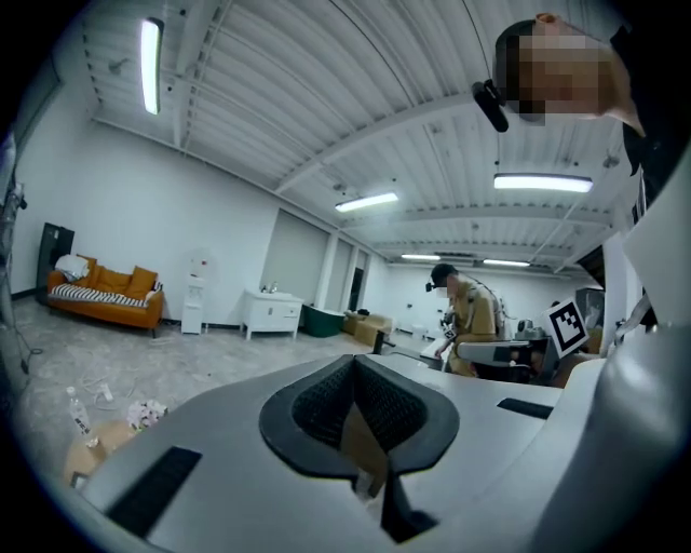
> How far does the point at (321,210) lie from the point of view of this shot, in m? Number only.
3.65
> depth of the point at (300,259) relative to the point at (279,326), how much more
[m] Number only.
0.91
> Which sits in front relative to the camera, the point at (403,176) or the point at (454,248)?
point at (403,176)
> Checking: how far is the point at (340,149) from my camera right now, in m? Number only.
1.62
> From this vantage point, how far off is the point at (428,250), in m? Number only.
4.30
